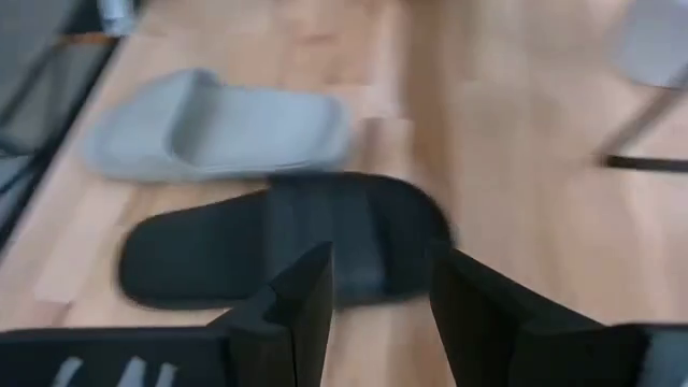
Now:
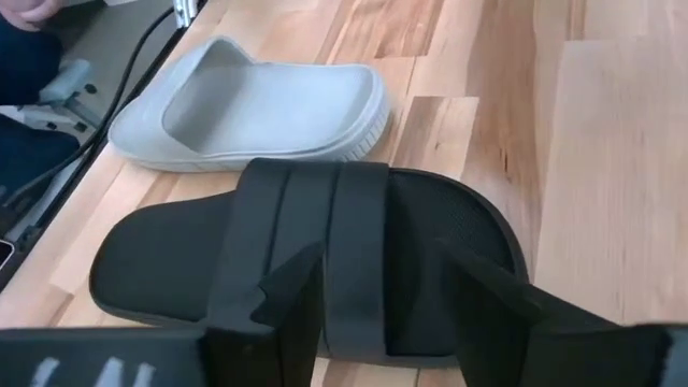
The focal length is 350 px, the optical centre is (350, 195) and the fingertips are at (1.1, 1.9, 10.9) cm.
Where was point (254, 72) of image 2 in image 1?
[225, 94]
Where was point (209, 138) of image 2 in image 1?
[198, 153]
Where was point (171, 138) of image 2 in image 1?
[167, 154]
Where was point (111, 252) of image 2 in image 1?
[130, 257]
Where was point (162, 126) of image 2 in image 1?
[163, 143]
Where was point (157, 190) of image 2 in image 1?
[141, 200]
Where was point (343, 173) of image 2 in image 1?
[338, 183]
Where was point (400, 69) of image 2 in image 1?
[349, 94]
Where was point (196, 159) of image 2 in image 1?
[187, 172]
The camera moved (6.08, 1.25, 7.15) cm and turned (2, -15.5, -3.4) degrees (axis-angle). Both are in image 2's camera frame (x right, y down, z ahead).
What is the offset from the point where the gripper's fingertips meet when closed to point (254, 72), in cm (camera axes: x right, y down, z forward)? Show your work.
Match in image 1: (225, 94)
Lens distortion: small
Without the rotation = (225, 94) rotated by (-2, 15.5, 3.4) degrees = (331, 108)
Shift in x = 331 - 254 = 77 px
Pixels from centre = 331 - 350 = -19 px
Depth = (focal length × move right - pixels from centre × move ahead) / shift = (350 × 6.08 - (-19) × 7.15) / 77 = (2128 - (-135.85)) / 77 = 2263.85 / 77 = 29.4 cm
Right of the camera = (x - centre x) × depth / focal length = (254 - 350) × 29.4 / 350 = -8.1 cm
Down from the camera = (y - centre y) × depth / focal length = (72 - 195) × 29.4 / 350 = -10.3 cm
Offset = (right, down, depth) - fingertips = (-8.1, -10.3, 29.4) - (1.1, 1.9, 10.9) = (-9.2, -12.2, 18.5) cm
Would the fingertips close on that exact spot? no
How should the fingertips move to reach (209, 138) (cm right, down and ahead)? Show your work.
Match in image 1: (198, 153)
Lens distortion: small
Without the rotation = (198, 153) rotated by (-2, 15.5, 3.4) degrees = (303, 162)
Shift in x = 303 - 209 = 94 px
Pixels from centre = 303 - 350 = -47 px
Depth = (focal length × move right - pixels from centre × move ahead) / shift = (350 × 6.08 - (-47) × 7.15) / 94 = (2128 - (-336.05)) / 94 = 2464.05 / 94 = 26.2 cm
Right of the camera = (x - centre x) × depth / focal length = (209 - 350) × 26.2 / 350 = -10.6 cm
Down from the camera = (y - centre y) × depth / focal length = (138 - 195) × 26.2 / 350 = -4.3 cm
Offset = (right, down, depth) - fingertips = (-10.6, -4.3, 26.2) - (1.1, 1.9, 10.9) = (-11.7, -6.2, 15.3) cm
Would the fingertips close on that exact spot? no
